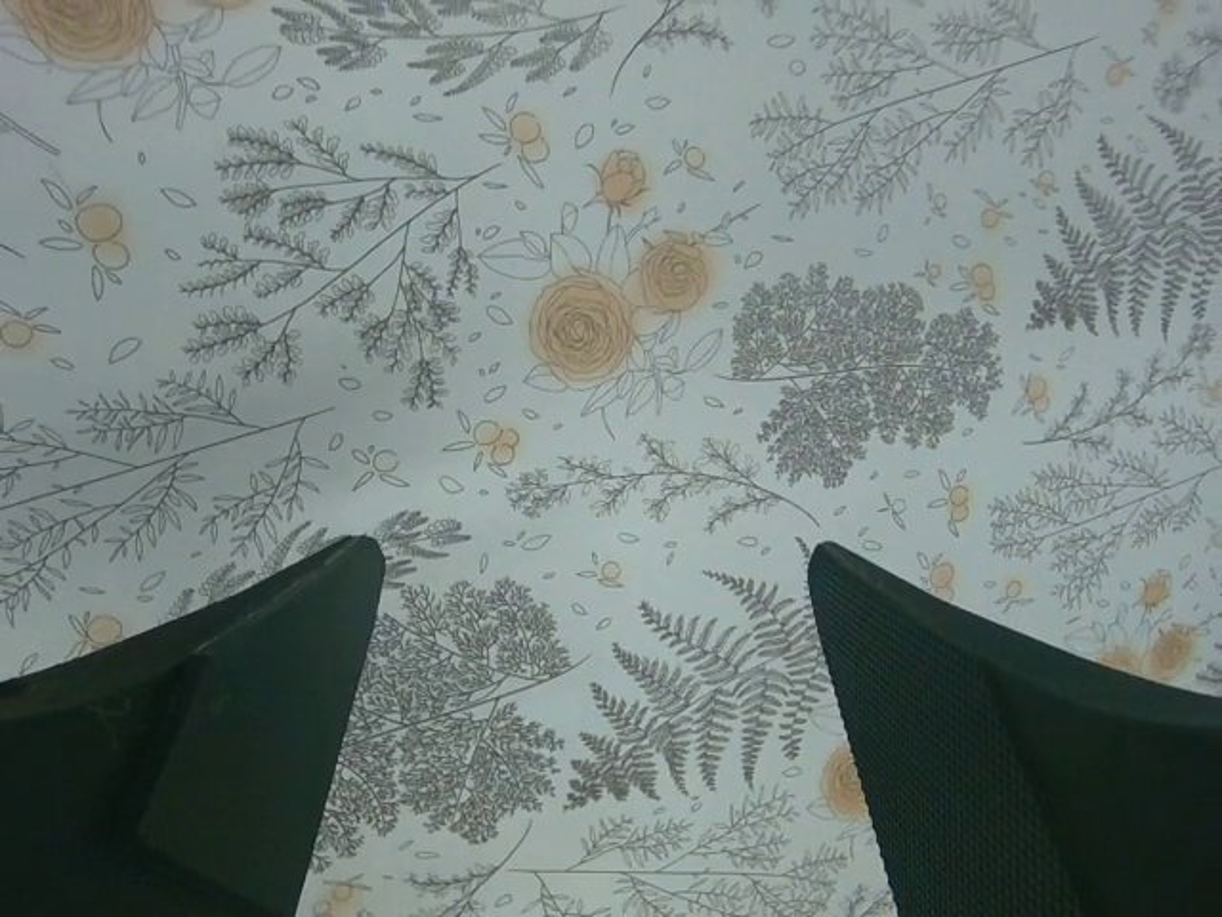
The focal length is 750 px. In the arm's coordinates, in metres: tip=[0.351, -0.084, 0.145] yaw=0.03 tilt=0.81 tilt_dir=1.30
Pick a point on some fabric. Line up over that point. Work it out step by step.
Fabric: at (596, 304)
Going straight down, the gripper lands at: (487, 477)
Offset right in the picture ≈ 0.041 m
Offset up in the picture ≈ 0.063 m
Picture right, in the arm's axes = (cos(yaw), sin(yaw)) = (cos(0.03), sin(0.03)) = (1.000, 0.030)
Picture up, in the arm's axes = (-sin(yaw), cos(yaw)) = (-0.030, 1.000)
Move = offset right * picture right + offset up * picture up = 0.041 * (1.000, 0.030) + 0.063 * (-0.030, 1.000) = (0.039, 0.064) m
Goal = tip + move = (0.351, -0.084) + (0.039, 0.064) = (0.390, -0.020) m
Distance to move = sqrt(0.039^2 + 0.064^2) = 0.075 m
Lined up already (within 0.02 m)? 0.075 >= 0.02, so no
